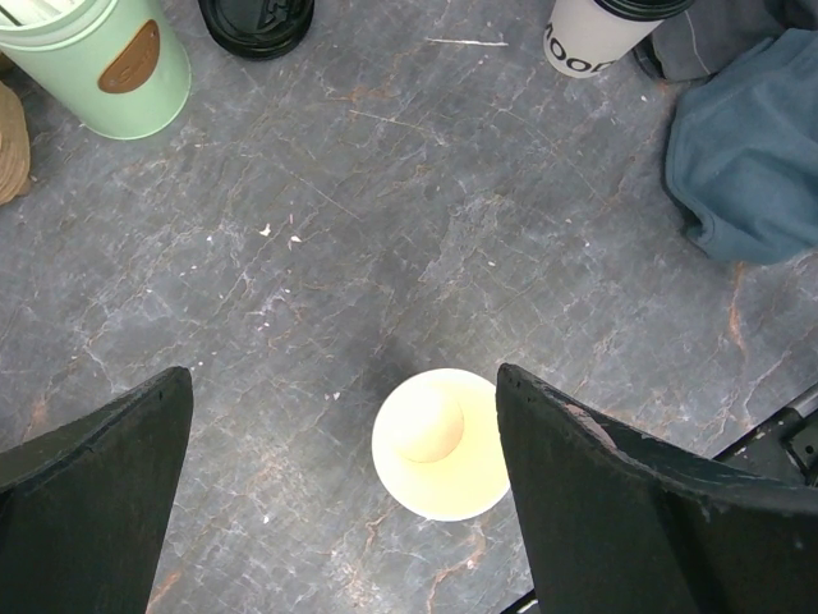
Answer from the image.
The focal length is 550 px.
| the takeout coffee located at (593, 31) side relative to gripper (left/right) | Right |
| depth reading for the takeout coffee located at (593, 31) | 386 mm |
